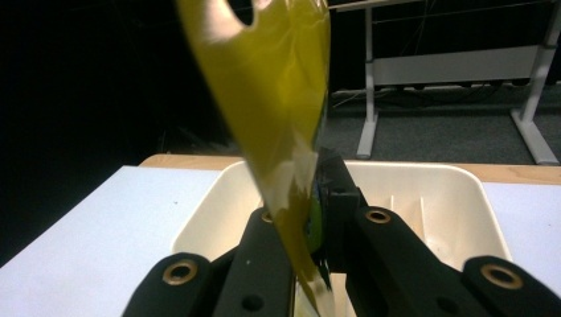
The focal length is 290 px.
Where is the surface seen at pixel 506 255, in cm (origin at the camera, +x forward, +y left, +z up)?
(17.3, -13.7, -5.9)

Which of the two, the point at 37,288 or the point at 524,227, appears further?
the point at 37,288

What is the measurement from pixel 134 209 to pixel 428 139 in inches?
58.31

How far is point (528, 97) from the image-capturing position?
1377 millimetres

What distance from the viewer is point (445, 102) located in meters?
1.792

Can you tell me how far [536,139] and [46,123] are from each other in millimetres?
2034

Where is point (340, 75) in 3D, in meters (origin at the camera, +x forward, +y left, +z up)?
(1.925, -0.406, 0.552)

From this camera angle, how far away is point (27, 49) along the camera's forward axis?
0.952 m

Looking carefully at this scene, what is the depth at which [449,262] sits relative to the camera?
0.882 feet

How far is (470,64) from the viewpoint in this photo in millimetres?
1448

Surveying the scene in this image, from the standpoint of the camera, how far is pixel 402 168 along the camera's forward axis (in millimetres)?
260

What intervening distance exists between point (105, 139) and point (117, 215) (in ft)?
3.198

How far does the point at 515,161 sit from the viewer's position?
126.4cm

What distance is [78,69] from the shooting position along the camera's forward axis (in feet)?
3.666

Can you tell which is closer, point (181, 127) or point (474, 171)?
point (474, 171)

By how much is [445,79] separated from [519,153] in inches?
19.97

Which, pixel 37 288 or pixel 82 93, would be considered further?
pixel 82 93
